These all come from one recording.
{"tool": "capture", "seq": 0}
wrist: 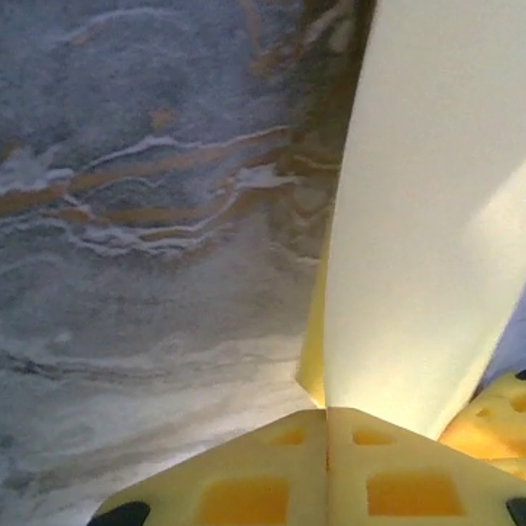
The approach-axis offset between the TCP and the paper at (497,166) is 3.8 centimetres.
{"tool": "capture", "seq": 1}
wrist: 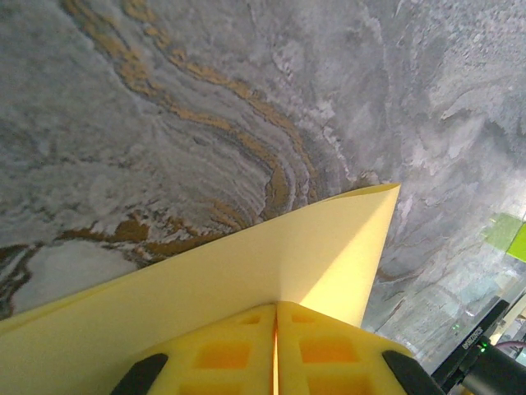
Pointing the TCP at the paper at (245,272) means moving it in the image up.
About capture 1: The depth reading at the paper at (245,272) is 7.5 centimetres.
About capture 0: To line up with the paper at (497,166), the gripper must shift right.
